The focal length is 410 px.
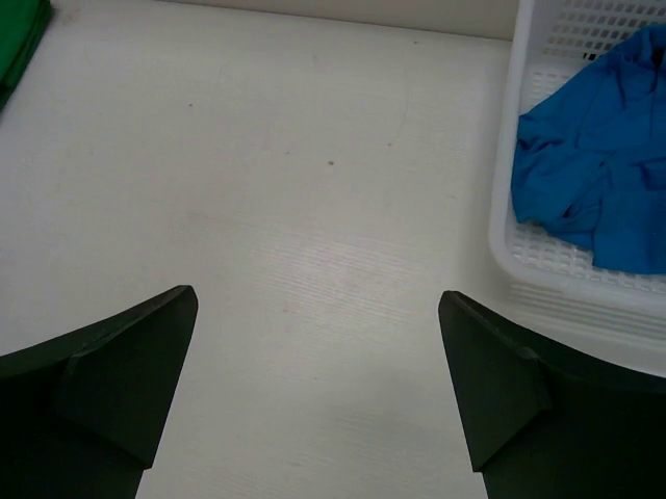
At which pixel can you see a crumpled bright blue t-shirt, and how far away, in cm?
(593, 178), 41.1 cm

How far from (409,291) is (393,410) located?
121 mm

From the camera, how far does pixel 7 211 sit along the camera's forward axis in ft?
1.679

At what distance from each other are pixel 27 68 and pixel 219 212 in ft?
1.305

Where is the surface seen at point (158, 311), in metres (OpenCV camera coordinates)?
(-0.052, 0.017, 0.121)

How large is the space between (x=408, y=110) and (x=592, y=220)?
0.244 meters

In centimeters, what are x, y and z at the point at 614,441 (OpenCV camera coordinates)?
(4.2, 2.8, 6.0)

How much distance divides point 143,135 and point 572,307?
54.9cm

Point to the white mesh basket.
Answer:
[540, 272]

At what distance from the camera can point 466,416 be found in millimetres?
123

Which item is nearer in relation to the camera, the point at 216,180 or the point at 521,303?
the point at 521,303

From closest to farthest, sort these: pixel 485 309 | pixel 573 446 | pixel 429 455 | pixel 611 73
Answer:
pixel 573 446, pixel 485 309, pixel 429 455, pixel 611 73

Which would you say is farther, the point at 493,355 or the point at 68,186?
the point at 68,186

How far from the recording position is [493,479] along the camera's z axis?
0.103 metres

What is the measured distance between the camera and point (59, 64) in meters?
0.586

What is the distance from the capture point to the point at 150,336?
11.6 cm

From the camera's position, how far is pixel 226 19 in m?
0.581

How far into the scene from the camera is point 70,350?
87mm

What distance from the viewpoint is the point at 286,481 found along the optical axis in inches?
15.19
